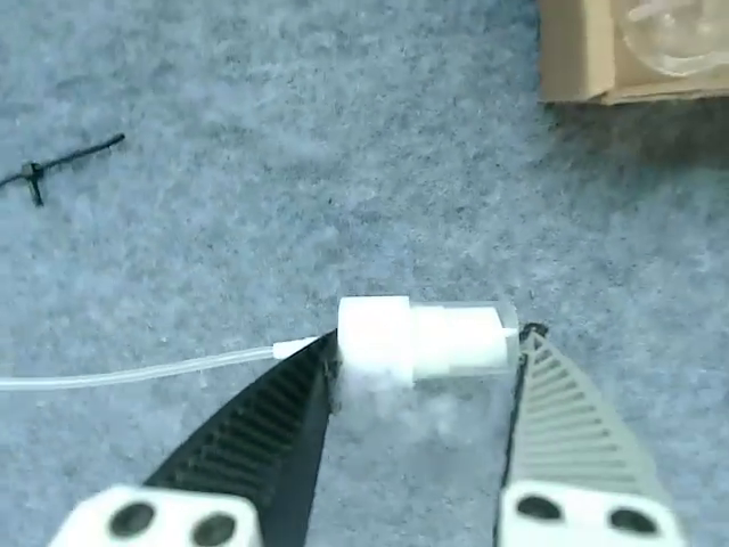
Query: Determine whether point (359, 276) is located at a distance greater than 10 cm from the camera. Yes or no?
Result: Yes
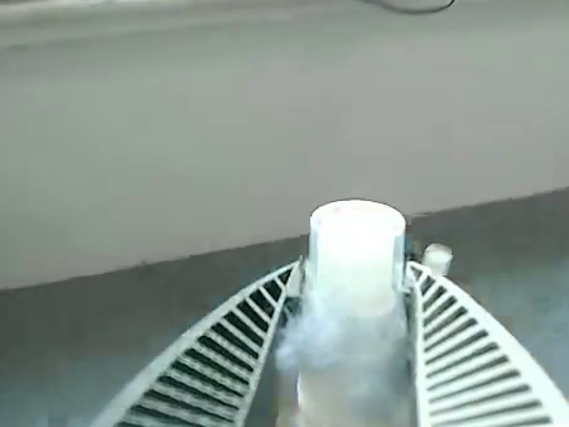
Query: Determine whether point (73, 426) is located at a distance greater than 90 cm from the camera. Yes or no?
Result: No
